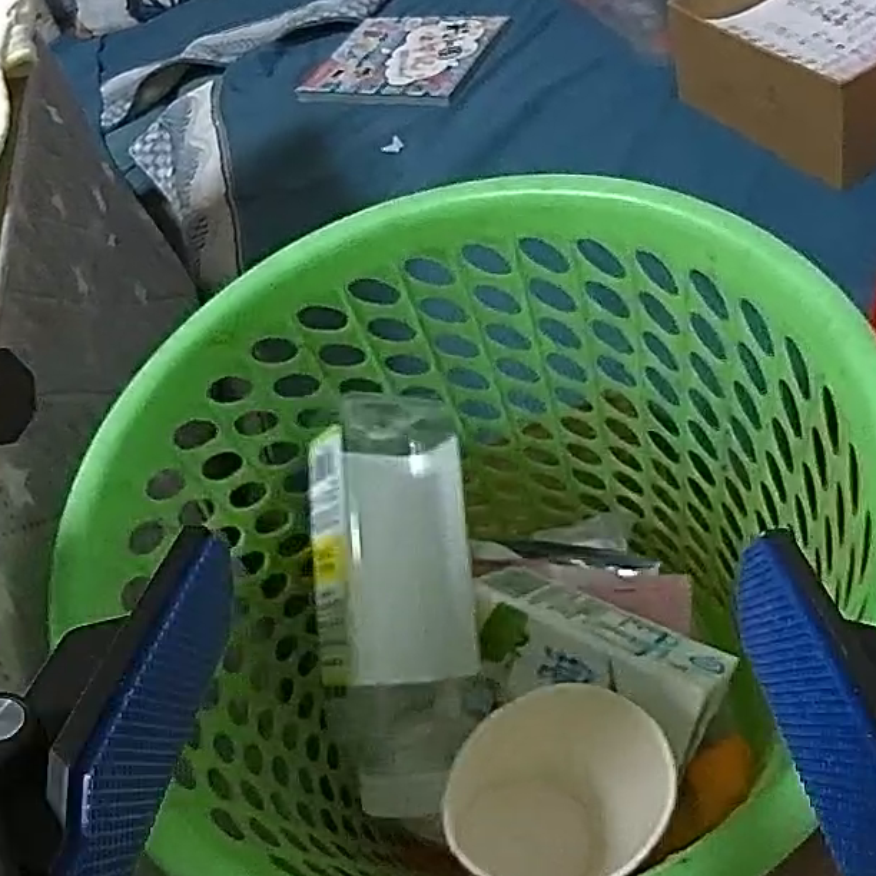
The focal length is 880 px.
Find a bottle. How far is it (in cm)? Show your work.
Location: (401, 666)
Endpoints: (319, 624), (474, 604)
Size in the image = sqrt((474 - 319)^2 + (624 - 604)^2) = 156 px
Real size: about 6.0 cm
Depth = focal length * real size / size in the image = 880 * 6.0 / 156 = 33.8 cm
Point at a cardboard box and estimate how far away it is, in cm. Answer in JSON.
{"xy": [830, 129], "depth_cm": 65.1}
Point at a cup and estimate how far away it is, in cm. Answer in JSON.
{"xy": [560, 795], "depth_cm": 24.4}
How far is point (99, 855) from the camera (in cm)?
6.5
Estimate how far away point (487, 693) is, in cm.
32.8
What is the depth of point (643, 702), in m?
0.292
